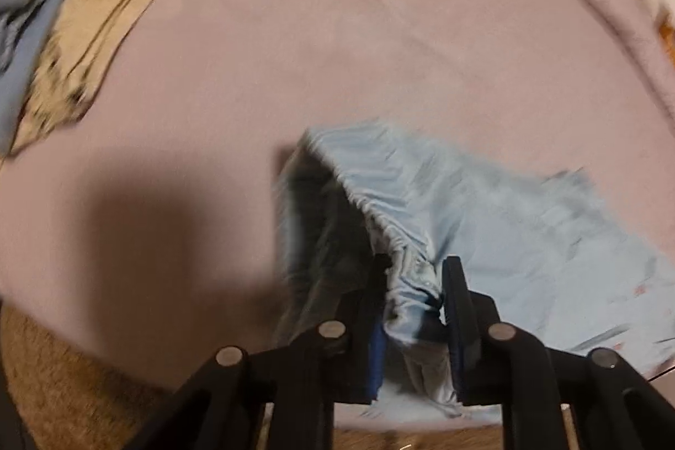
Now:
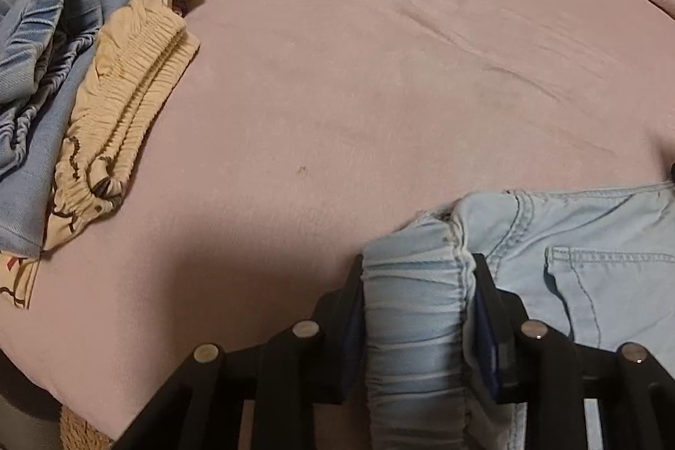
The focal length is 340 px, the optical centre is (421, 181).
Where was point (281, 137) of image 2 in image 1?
[227, 68]
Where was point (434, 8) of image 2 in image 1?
out of view
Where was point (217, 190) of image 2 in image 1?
[169, 106]
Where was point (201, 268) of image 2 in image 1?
[149, 168]
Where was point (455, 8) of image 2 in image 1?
out of view
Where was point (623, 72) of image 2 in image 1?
[538, 67]
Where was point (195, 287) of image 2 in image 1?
[141, 185]
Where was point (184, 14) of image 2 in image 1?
out of view
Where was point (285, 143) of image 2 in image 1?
[230, 74]
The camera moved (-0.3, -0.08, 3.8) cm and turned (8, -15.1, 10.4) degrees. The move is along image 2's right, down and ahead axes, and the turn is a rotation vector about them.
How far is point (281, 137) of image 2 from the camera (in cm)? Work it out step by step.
In image 1: (227, 68)
Lens distortion: too large to triangulate
Depth by eye ~ 14.3 cm
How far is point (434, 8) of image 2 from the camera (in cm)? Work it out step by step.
In image 1: out of view, so can't triangulate
Depth by eye ~ 22.3 cm
